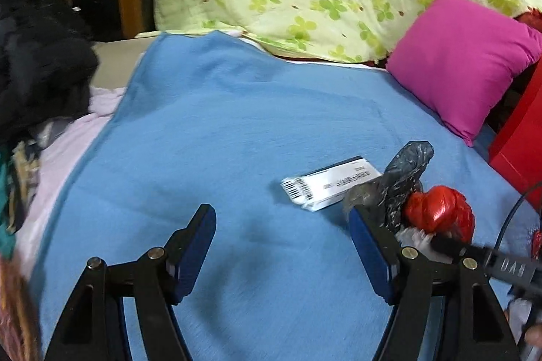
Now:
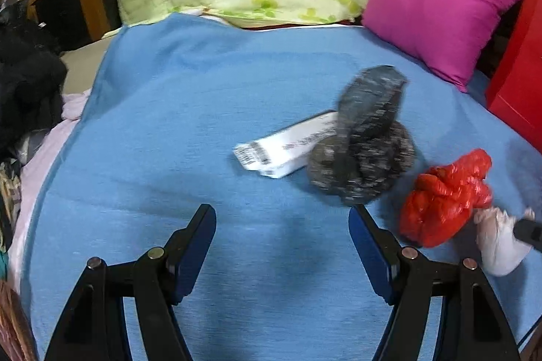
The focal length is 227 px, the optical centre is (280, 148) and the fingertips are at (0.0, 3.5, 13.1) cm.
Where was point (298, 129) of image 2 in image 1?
[335, 171]
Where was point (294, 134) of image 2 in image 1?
[332, 175]
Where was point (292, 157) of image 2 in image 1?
[329, 195]
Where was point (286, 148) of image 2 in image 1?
[326, 187]
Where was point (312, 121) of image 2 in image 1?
[346, 165]
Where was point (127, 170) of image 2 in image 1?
[160, 178]
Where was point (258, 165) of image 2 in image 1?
[303, 199]
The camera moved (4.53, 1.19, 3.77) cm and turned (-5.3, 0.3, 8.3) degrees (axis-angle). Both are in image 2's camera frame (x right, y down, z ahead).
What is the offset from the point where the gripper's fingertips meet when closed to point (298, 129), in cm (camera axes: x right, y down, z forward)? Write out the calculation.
In image 1: (335, 171)
Lens distortion: small
Without the rotation = (335, 171) rotated by (5.3, -0.3, -8.3) degrees = (335, 142)
Disparity in x = 335 - 298 = 37 px
Pixels from centre = 335 - 280 = 55 px
Depth = (focal length * move right - pixels from centre * move ahead) / disparity = (227 * 4.53 - 55 * 3.77) / 37 = (1028.31 - 207.35) / 37 = 820.96 / 37 = 22.2 cm
Right of the camera = (x - centre x) * depth / focal length = (298 - 280) * 22.2 / 227 = 1.8 cm
Down from the camera = (y - centre y) * depth / focal length = (129 - 148) * 22.2 / 227 = -1.9 cm
From the fingertips = (right, down, depth) - fingertips = (1.8, -1.9, 22.2) - (0.0, 3.5, 13.1) = (1.8, -5.4, 9.1) cm
If I closed now, would that point be between the fingertips? no
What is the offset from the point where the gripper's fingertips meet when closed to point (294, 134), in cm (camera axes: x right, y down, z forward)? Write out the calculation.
In image 1: (332, 175)
Lens distortion: small
Without the rotation = (332, 175) rotated by (5.3, -0.3, -8.3) degrees = (332, 146)
Disparity in x = 332 - 294 = 38 px
Pixels from centre = 332 - 280 = 52 px
Depth = (focal length * move right - pixels from centre * move ahead) / disparity = (227 * 4.53 - 52 * 3.77) / 38 = (1028.31 - 196.04) / 38 = 832.27 / 38 = 21.9 cm
Right of the camera = (x - centre x) * depth / focal length = (294 - 280) * 21.9 / 227 = 1.4 cm
Down from the camera = (y - centre y) * depth / focal length = (134 - 148) * 21.9 / 227 = -1.4 cm
From the fingertips = (right, down, depth) - fingertips = (1.4, -1.4, 21.9) - (0.0, 3.5, 13.1) = (1.4, -4.9, 8.8) cm
If I closed now, would that point be between the fingertips? no
